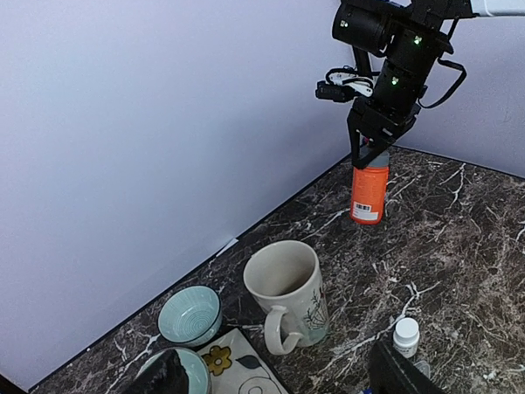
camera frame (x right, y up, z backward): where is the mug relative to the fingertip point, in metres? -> [0.012, -0.045, -0.311]
